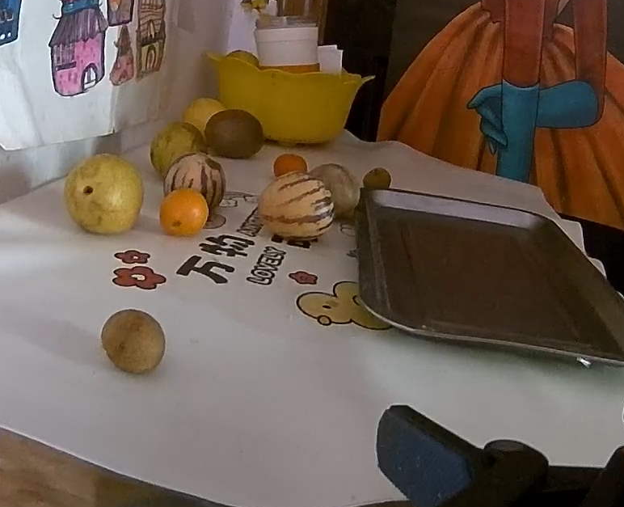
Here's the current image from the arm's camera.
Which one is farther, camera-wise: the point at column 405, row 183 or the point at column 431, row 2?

point at column 431, row 2

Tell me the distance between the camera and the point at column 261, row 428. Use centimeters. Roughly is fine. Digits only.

23

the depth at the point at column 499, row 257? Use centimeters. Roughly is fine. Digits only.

49

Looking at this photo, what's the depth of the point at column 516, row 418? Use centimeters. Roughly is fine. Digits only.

27

